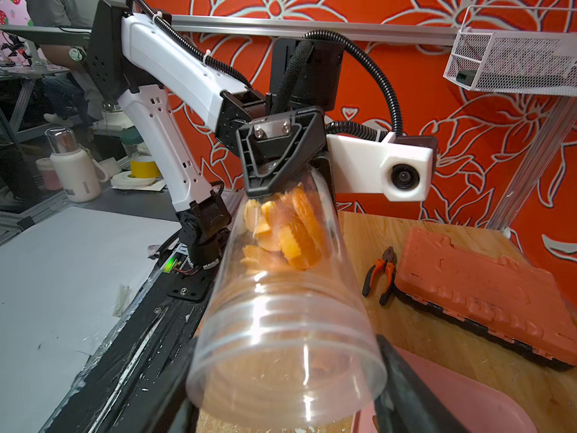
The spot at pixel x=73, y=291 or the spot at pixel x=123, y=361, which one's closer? The spot at pixel x=123, y=361.
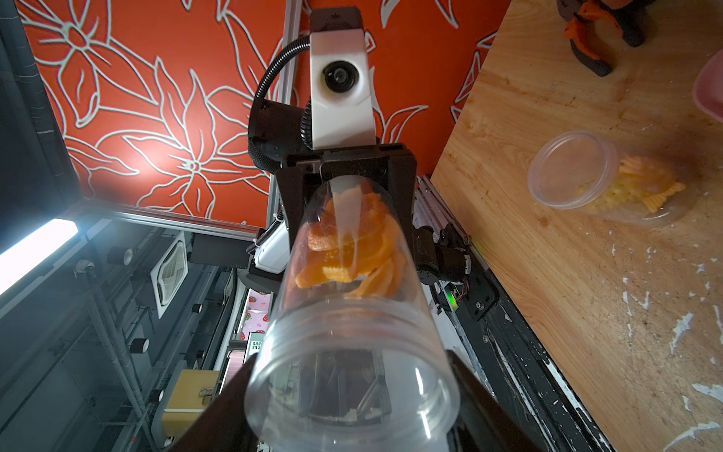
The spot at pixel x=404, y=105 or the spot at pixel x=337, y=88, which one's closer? The spot at pixel x=337, y=88.
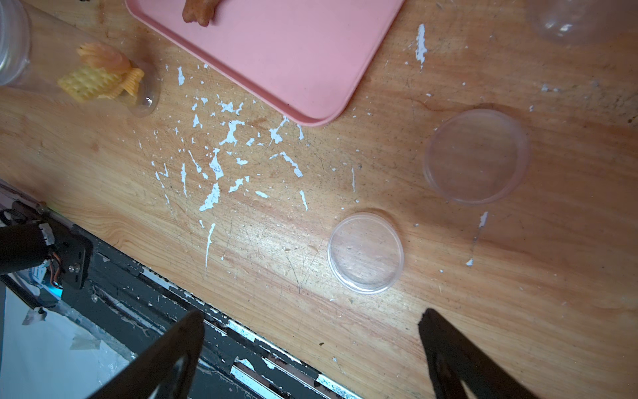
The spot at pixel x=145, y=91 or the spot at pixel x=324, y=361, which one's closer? The spot at pixel x=324, y=361.
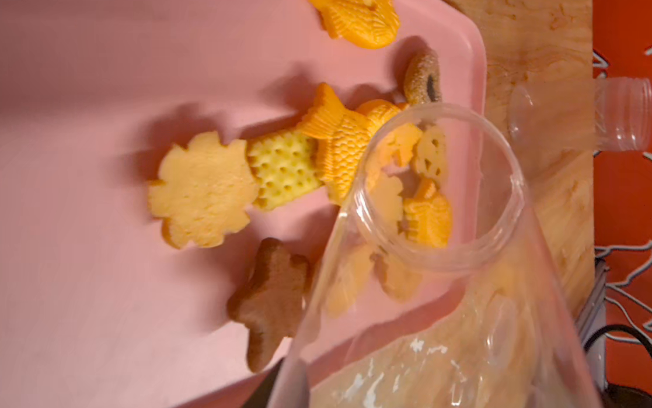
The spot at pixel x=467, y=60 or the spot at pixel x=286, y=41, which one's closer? The spot at pixel x=286, y=41.
